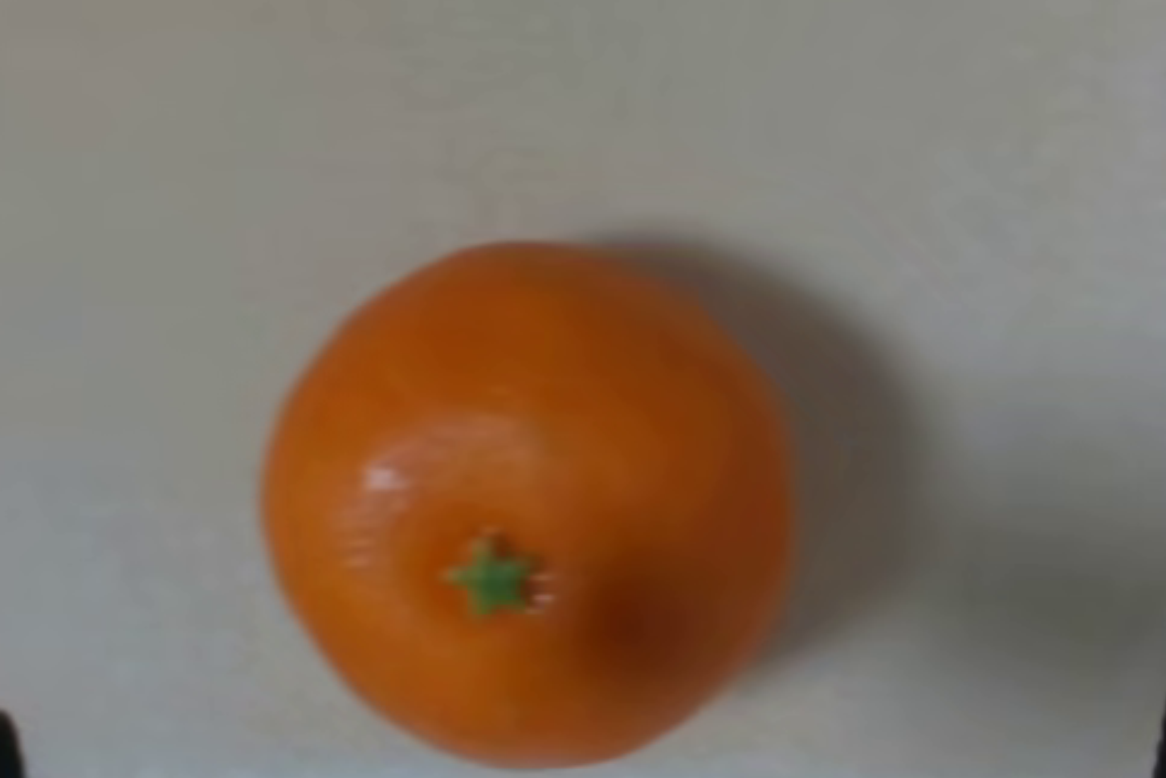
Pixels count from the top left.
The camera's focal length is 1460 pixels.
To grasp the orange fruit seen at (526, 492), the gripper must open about 0.070 metres.
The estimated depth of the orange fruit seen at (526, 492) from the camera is 0.184 metres.
